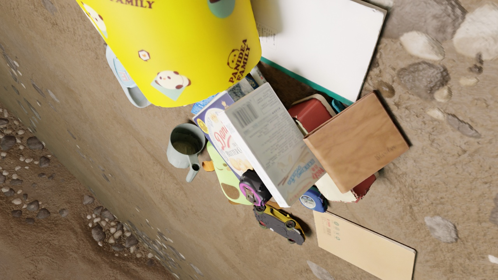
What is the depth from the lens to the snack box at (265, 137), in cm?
49.5
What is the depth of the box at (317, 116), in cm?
55.7
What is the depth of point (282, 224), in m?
0.831
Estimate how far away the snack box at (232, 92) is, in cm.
66.3
